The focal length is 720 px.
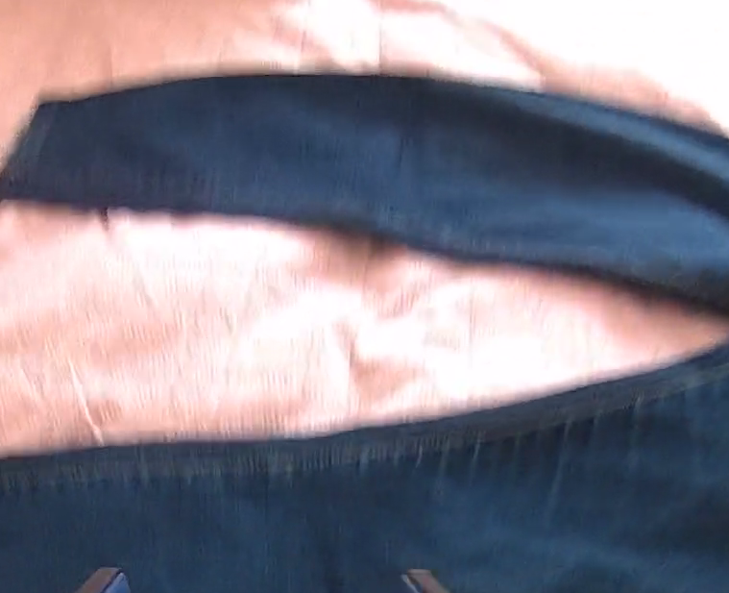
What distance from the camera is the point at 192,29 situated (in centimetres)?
63.6

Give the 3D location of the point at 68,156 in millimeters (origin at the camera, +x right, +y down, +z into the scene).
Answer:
(-233, -119, 538)

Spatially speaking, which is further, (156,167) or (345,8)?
(345,8)

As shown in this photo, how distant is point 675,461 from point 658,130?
29.8 centimetres

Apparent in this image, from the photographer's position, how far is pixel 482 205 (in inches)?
19.50

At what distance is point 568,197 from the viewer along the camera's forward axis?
497 mm

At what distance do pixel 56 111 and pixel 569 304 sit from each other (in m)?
0.45

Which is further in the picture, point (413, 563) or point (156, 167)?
point (156, 167)

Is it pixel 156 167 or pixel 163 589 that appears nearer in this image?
pixel 163 589

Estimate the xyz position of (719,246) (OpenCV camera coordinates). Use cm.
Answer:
(24.4, -4.2, 45.0)

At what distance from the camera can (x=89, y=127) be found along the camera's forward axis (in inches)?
21.87

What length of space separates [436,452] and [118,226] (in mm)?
279

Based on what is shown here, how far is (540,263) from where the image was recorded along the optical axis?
0.46m

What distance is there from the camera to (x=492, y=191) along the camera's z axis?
1.652 feet

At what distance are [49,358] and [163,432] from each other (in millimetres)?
92

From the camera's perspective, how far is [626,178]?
50.5 cm

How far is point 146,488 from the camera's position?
1.125 feet

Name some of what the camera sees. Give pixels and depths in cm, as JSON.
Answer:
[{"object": "pink bed cover", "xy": [189, 301], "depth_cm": 42.1}]
